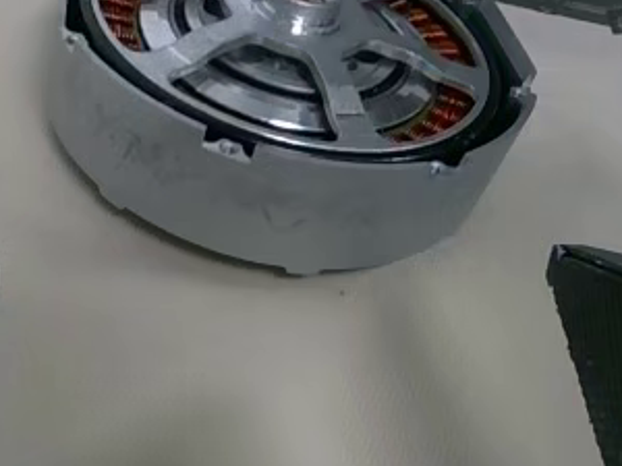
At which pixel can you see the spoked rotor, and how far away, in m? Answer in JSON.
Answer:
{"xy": [293, 19], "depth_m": 0.158}

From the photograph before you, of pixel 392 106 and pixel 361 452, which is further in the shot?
pixel 392 106

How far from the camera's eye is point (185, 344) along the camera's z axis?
0.431 feet

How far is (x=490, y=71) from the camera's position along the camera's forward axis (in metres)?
0.167

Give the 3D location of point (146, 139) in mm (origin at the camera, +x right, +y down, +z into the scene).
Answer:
(-28, -16, 135)

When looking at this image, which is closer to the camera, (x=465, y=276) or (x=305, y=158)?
(x=305, y=158)

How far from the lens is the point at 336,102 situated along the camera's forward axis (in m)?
0.147

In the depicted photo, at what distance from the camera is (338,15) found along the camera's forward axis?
16.5cm

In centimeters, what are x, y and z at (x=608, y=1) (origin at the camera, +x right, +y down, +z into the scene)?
(5.2, -4.1, 15.2)

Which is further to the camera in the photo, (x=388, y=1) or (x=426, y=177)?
(x=388, y=1)

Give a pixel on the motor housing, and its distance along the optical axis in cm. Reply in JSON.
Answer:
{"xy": [249, 191], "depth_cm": 13.6}

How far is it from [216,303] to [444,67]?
0.213 ft

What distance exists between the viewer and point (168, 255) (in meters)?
0.143

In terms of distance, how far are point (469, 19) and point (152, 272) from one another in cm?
8.8

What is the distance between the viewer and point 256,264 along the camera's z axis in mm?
148

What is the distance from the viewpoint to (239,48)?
156 millimetres

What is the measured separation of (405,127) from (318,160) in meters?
0.024

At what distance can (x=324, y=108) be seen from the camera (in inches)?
5.85

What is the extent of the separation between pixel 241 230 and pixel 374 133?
28mm
